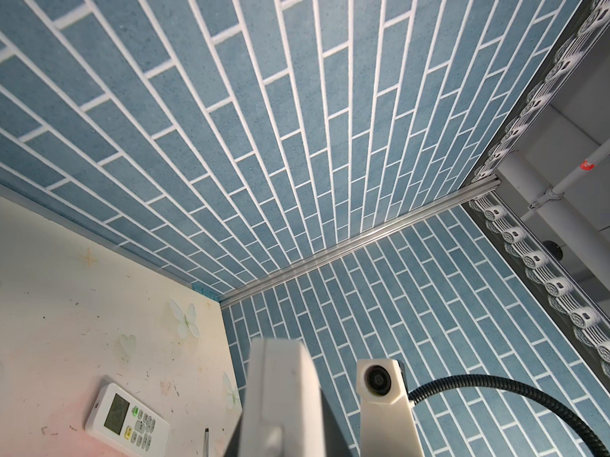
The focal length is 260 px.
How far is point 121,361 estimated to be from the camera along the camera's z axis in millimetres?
344

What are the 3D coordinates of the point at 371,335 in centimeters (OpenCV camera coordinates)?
(18.7, 29.1, 73.4)

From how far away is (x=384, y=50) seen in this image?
14.95 inches

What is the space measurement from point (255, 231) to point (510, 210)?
771mm

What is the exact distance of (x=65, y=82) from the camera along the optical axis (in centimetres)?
25.9

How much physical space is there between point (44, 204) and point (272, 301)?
0.61 meters

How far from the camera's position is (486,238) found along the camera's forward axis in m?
0.81

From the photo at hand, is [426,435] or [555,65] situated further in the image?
[426,435]

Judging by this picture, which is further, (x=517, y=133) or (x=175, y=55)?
(x=517, y=133)

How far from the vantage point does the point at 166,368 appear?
428 mm

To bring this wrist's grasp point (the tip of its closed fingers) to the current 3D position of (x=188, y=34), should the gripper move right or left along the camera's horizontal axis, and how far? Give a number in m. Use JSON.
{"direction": "left", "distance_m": 0.116}

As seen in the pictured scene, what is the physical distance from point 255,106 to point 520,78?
20.11 inches

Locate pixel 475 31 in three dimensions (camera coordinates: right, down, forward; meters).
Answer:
(0.243, -0.262, 0.415)

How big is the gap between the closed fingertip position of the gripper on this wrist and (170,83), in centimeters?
33.8

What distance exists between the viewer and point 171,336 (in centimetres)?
48.1

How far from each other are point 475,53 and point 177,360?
0.71 metres

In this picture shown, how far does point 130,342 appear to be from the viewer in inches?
14.74

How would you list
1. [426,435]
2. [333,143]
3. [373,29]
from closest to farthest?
[373,29]
[333,143]
[426,435]

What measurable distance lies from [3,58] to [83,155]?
0.359 ft

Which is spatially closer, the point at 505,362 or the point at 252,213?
the point at 252,213

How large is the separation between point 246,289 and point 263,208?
379 mm

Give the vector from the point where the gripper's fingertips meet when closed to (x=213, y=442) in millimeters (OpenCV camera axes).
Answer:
(-177, 345, 384)

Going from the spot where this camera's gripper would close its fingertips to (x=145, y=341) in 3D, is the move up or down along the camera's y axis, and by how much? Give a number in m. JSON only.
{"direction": "down", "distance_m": 0.123}

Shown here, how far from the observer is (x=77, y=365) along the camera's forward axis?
0.920 feet

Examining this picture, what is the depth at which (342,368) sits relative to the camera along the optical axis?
70.8cm

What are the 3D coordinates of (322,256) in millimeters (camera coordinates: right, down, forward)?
(53, 92, 841)

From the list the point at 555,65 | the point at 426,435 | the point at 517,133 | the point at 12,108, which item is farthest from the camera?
the point at 517,133
